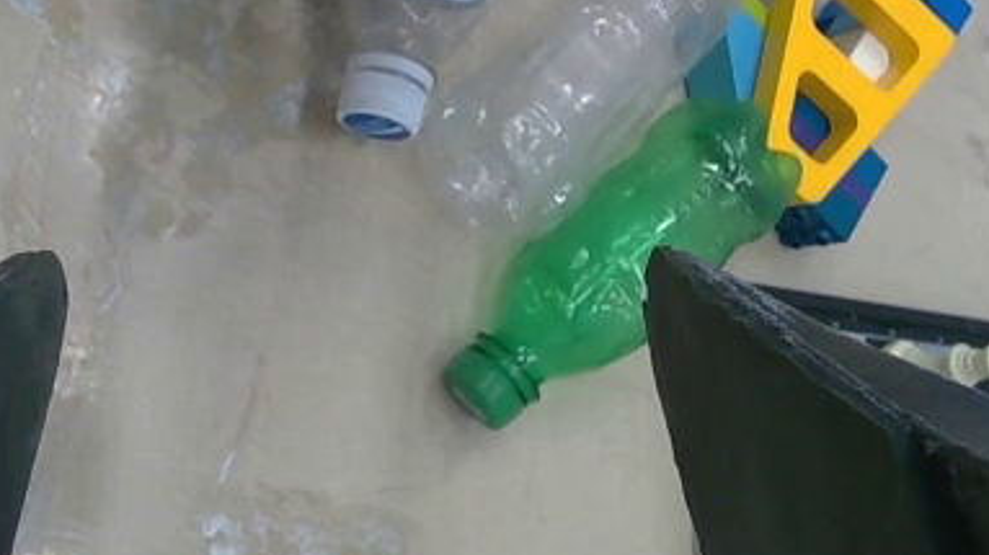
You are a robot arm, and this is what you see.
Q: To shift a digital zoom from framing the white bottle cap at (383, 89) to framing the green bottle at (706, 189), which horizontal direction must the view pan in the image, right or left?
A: right
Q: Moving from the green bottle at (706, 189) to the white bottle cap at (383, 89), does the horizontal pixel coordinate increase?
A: no
